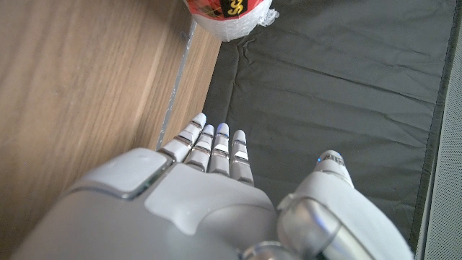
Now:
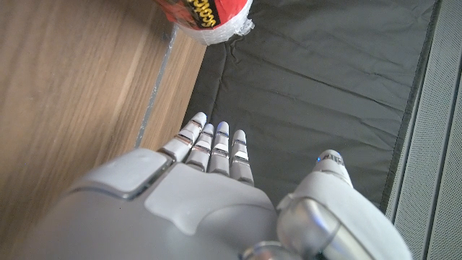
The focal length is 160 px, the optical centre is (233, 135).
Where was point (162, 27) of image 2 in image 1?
[181, 25]
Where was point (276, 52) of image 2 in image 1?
[290, 50]
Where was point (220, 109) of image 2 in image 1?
[235, 111]
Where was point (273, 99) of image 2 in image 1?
[290, 98]
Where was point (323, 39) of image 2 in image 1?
[338, 33]
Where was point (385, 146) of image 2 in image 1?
[415, 143]
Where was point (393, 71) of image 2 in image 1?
[418, 62]
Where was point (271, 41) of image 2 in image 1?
[285, 40]
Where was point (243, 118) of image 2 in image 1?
[259, 119]
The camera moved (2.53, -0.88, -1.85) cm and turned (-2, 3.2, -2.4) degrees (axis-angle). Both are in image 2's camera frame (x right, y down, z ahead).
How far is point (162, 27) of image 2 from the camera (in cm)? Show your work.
In image 1: (181, 25)
Lens distortion: small, but non-square pixels can throw off triangulation
Estimated depth ≈ 25.2 cm
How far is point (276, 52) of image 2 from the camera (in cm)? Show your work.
In image 1: (290, 50)
Lens distortion: small, but non-square pixels can throw off triangulation
Estimated depth ≈ 59.5 cm
